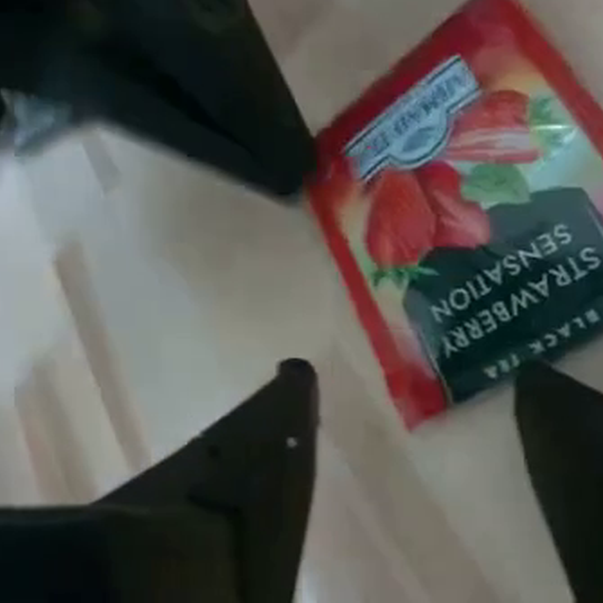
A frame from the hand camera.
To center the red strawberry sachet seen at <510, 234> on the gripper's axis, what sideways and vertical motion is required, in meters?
0.019 m to the right / 0.023 m up
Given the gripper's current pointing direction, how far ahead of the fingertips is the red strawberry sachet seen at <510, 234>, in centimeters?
1.7 cm
